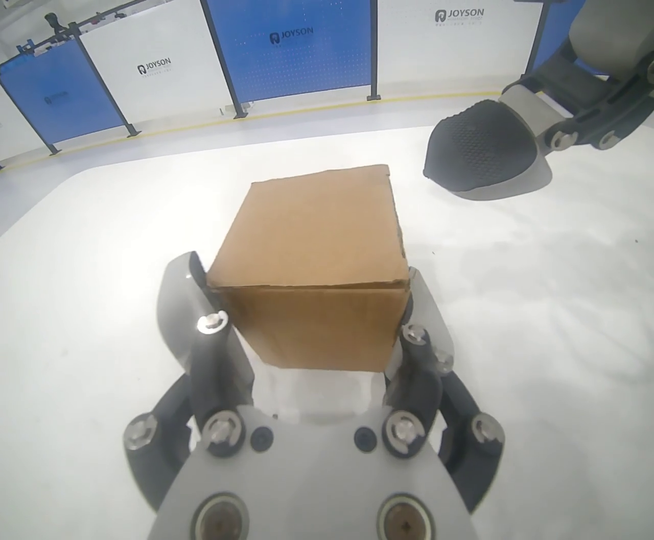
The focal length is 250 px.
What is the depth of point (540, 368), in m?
0.131
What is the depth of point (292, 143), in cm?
37.6
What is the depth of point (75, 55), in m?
2.265
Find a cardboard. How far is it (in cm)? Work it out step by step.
Position in the image: (309, 269)
Edges: (210, 288), (407, 264)
Span in pixels = √((407 − 210)² + (288 − 264)²) = 198 px
Physical span ≈ 7.6 cm
Distance = focal length × physical span / span in pixels = 250 × 7.6 / 198 = 9.6 cm
